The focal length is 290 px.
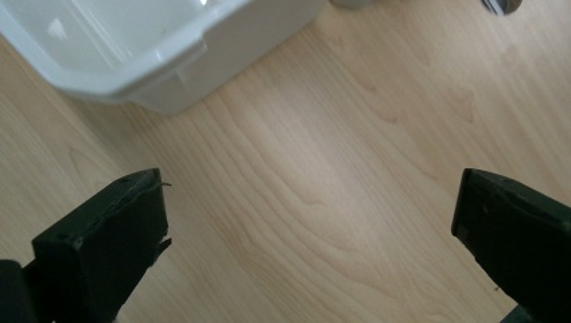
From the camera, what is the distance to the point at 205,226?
0.228 m

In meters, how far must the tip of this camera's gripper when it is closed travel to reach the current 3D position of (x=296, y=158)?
0.127

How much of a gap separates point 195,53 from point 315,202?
0.524 feet

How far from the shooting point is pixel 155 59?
0.106 m

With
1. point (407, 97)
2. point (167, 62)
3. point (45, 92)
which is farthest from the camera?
point (407, 97)

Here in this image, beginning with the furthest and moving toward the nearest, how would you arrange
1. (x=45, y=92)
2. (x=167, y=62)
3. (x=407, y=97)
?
(x=407, y=97) → (x=45, y=92) → (x=167, y=62)

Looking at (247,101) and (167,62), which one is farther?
(247,101)

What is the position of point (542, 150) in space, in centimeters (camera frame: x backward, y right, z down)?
(-27.7, 24.5, -1.1)

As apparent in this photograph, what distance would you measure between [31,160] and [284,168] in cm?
18.5

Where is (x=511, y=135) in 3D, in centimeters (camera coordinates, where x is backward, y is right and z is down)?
(-27.1, 21.1, -2.4)

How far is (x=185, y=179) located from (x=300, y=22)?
150mm

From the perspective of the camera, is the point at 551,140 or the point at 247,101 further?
the point at 551,140

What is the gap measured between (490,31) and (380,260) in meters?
0.233

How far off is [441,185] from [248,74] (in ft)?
0.632

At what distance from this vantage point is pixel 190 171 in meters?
0.226

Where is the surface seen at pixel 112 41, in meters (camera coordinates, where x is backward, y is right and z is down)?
(-0.217, -0.129, -0.090)

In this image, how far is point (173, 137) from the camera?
0.736 ft

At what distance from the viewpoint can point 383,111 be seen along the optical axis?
0.251m

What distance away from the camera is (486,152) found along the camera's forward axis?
0.267m

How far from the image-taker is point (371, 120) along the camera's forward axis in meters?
0.249

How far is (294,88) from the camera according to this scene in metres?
0.239

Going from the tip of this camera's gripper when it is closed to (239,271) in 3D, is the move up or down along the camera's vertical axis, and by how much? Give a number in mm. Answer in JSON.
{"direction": "down", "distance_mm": 81}

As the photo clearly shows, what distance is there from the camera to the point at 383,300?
0.824 feet

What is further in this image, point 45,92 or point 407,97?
point 407,97

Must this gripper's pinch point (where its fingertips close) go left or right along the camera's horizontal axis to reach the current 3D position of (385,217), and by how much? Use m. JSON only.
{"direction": "right", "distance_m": 0.078}

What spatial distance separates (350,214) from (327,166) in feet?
0.149

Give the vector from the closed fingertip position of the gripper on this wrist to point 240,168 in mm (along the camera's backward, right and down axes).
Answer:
(-120, -44, 0)
